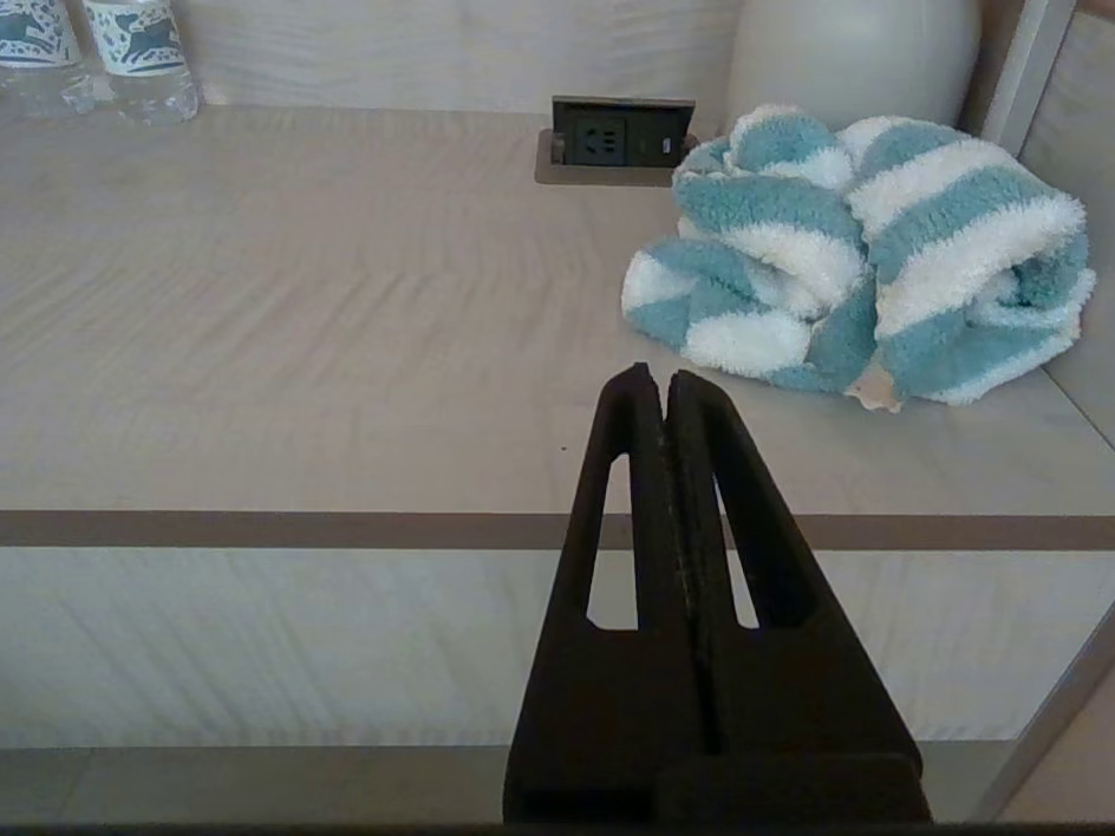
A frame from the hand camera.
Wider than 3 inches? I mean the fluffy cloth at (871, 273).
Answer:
Yes.
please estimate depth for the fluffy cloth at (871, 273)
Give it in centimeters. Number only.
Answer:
34.9
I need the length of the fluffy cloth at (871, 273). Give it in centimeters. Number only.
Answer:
19.6
